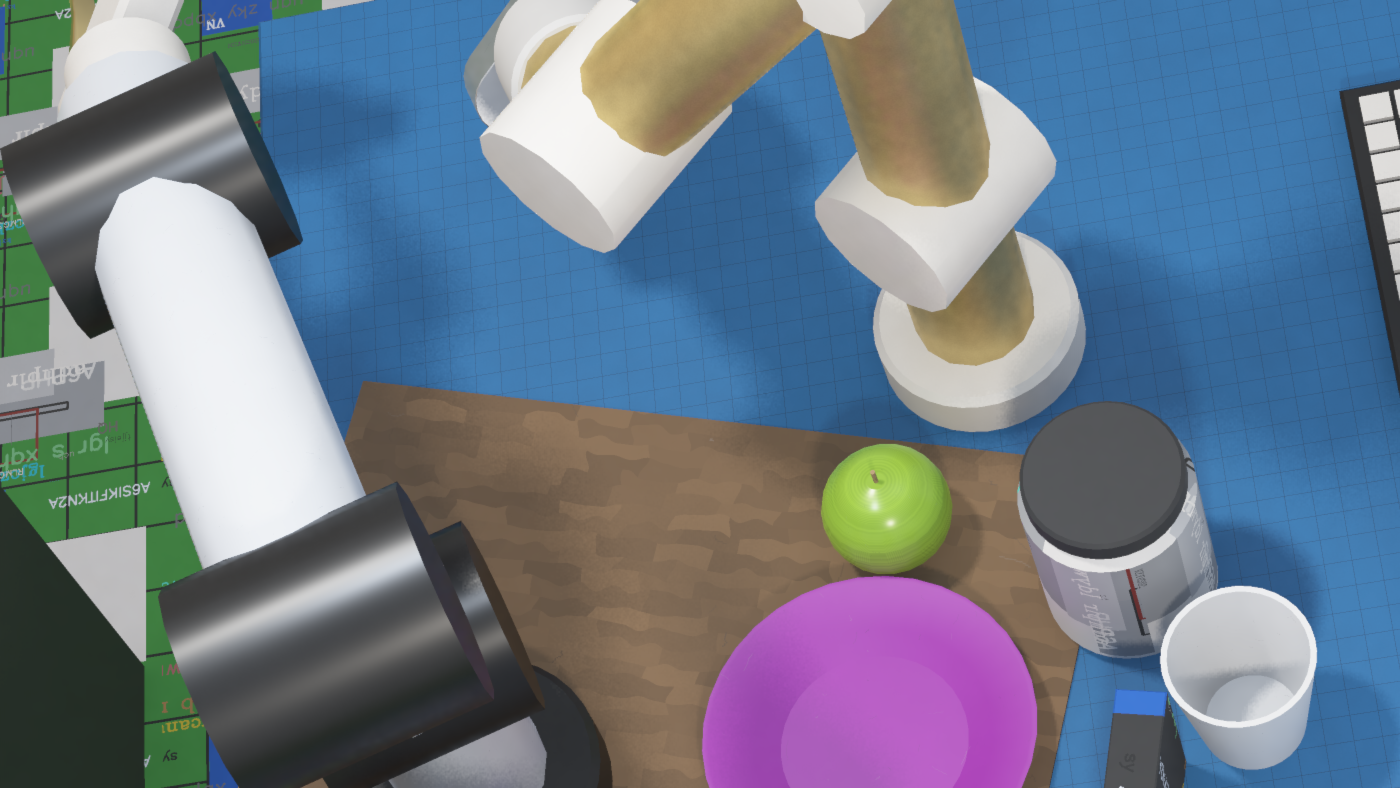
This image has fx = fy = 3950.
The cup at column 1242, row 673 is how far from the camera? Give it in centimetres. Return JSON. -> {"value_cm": 200}
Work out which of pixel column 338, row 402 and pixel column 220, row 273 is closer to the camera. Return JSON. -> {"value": "pixel column 220, row 273"}
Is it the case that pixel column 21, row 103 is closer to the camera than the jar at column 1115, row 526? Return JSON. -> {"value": false}
